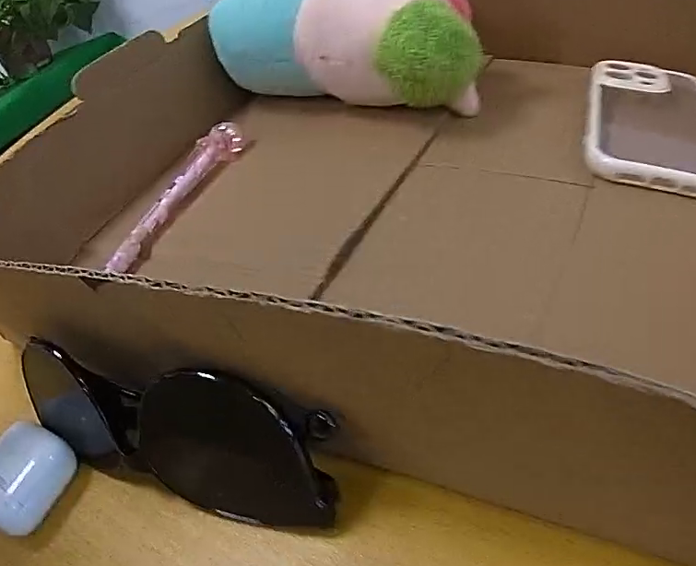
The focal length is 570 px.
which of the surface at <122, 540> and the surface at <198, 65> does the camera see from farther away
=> The surface at <198, 65>
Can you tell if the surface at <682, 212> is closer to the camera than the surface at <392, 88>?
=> Yep
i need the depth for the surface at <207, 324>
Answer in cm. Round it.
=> Roughly 13 cm
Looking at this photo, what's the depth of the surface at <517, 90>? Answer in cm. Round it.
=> Roughly 34 cm
